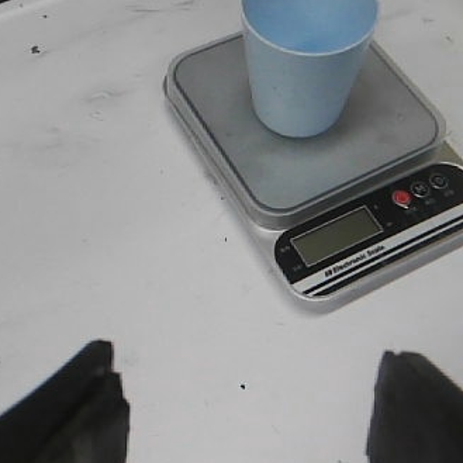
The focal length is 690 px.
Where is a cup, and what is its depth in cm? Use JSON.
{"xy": [308, 7], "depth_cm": 40.6}
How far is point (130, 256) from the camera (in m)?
0.425
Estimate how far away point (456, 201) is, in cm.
43.0
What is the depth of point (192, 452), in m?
0.364
